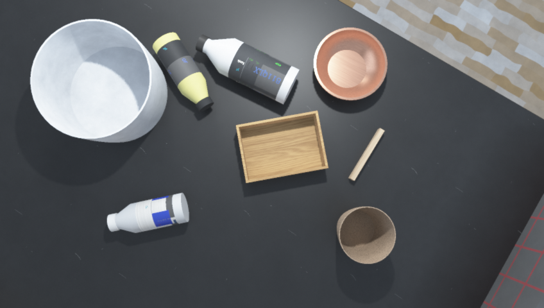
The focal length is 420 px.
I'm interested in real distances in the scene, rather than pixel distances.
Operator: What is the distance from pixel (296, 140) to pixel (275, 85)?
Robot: 0.11 meters
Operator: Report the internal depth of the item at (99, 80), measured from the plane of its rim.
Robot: 0.12 meters
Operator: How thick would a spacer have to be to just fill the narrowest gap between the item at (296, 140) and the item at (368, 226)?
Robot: 0.08 meters
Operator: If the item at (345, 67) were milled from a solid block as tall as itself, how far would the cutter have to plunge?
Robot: 0.04 meters
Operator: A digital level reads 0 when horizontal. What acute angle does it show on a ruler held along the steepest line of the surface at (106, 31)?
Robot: 89 deg
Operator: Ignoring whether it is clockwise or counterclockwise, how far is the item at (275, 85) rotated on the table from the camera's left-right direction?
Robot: 26 deg
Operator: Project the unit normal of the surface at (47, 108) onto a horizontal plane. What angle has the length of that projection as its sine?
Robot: 90 deg
